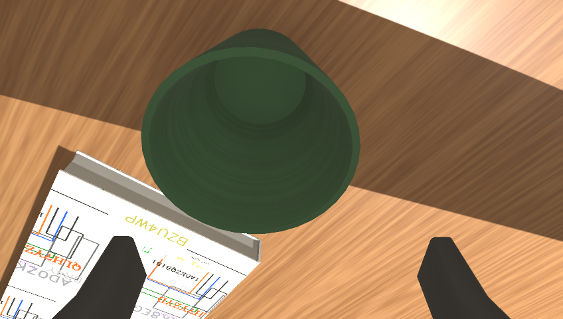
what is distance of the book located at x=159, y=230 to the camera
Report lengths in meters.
0.240 m.
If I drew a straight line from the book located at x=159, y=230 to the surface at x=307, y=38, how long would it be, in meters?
0.160 m.
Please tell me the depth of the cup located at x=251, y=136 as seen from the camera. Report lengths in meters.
0.206 m.
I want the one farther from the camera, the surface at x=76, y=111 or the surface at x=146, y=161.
The surface at x=76, y=111.
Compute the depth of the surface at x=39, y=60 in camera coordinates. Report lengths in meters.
0.198 m.
